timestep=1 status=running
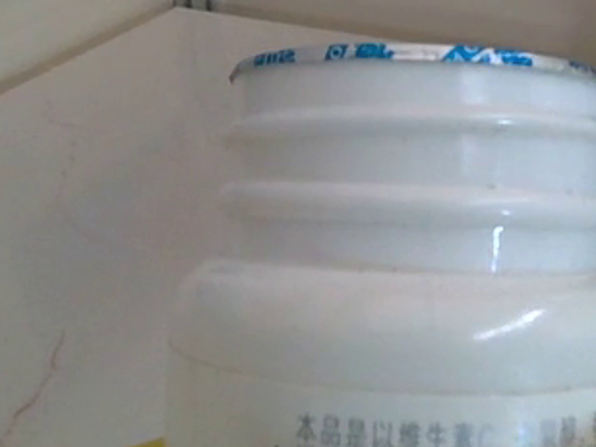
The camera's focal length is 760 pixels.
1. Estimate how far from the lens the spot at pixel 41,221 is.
Estimated at 422 millimeters.
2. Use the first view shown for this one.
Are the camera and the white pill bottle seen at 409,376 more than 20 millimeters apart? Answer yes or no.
Yes.
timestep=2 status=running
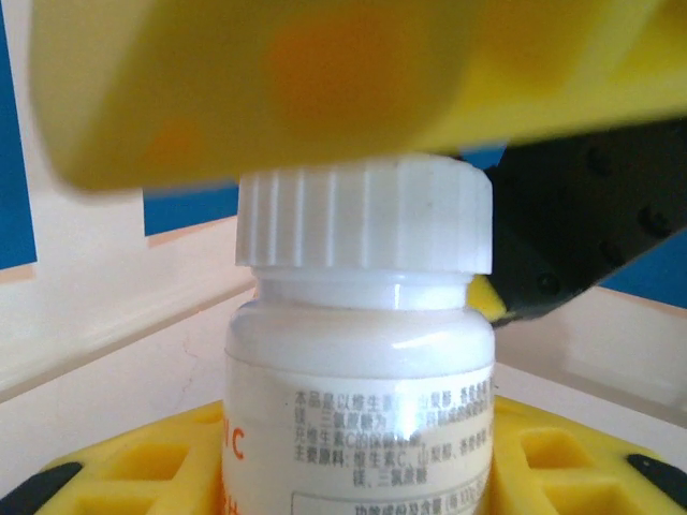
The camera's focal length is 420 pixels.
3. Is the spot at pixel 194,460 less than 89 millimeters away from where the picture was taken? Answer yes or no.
Yes.
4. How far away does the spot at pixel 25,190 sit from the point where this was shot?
Its depth is about 396 millimeters.
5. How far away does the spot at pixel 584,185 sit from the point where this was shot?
94 millimeters.
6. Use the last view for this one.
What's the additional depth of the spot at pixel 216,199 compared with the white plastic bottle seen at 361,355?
571 millimeters more distance.
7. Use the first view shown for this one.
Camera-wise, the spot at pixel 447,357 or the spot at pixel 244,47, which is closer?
Closer: the spot at pixel 447,357
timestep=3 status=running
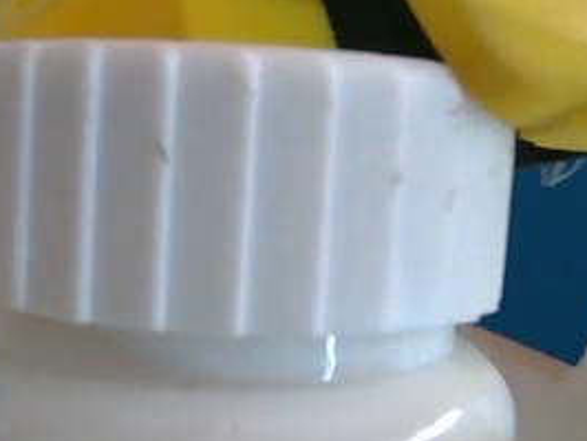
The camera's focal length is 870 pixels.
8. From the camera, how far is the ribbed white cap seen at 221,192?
Roughly 48 millimeters from the viewpoint.
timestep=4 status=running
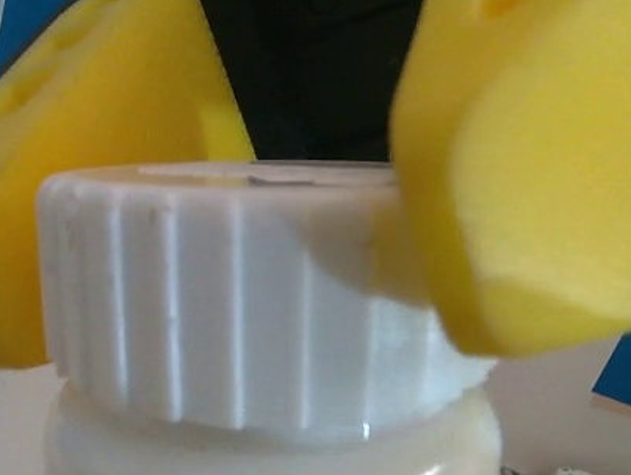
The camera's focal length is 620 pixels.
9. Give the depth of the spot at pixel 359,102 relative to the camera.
The spot at pixel 359,102 sits about 116 millimeters away.
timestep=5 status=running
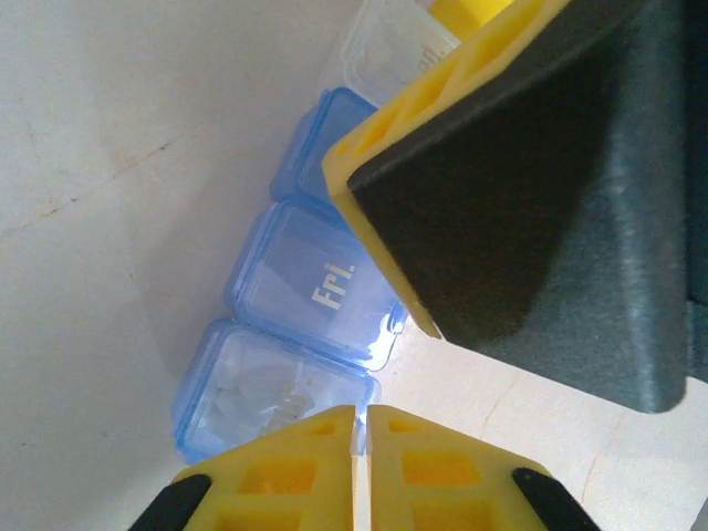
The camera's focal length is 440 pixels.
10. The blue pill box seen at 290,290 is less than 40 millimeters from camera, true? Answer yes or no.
No.
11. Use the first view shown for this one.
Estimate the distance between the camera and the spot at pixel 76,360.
Looks like 332 millimeters.
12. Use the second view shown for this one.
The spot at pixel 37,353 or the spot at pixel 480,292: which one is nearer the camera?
The spot at pixel 480,292 is closest.
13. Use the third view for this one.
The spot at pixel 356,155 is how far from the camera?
About 52 millimeters from the camera.
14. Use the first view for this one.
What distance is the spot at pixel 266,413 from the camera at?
Close to 55 millimeters.
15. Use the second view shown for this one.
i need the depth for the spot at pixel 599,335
Depth: 565 millimeters.
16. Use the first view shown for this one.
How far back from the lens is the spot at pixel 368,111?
About 54 millimeters from the camera.
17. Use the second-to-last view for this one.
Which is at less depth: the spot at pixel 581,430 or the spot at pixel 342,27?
The spot at pixel 342,27, it seems.
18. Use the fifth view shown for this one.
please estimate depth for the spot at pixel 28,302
Somewhere near 88 millimeters.
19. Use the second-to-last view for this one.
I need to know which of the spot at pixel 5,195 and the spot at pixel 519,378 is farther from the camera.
The spot at pixel 519,378.
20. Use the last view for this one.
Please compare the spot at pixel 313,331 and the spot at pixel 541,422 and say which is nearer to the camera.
The spot at pixel 313,331 is closer.
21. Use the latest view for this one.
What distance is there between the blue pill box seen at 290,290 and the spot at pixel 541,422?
Close to 117 millimeters.
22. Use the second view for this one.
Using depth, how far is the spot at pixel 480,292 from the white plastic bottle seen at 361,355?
That's roughly 68 millimeters.
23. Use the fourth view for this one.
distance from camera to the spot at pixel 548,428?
Approximately 708 millimeters.
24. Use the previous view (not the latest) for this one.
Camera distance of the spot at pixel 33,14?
655 millimeters from the camera.
